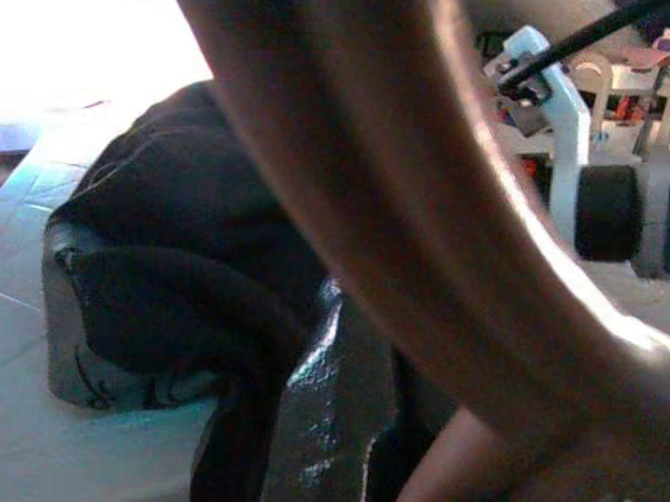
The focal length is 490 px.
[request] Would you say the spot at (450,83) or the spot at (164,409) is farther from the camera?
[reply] The spot at (164,409) is the farther one.
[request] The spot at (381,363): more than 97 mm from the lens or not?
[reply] No
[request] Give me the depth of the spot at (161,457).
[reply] It's 154 mm away.
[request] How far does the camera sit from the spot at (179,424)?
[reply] It's 167 mm away.
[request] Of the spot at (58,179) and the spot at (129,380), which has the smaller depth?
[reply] That would be the spot at (129,380).
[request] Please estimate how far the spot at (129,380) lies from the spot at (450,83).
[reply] 157 mm
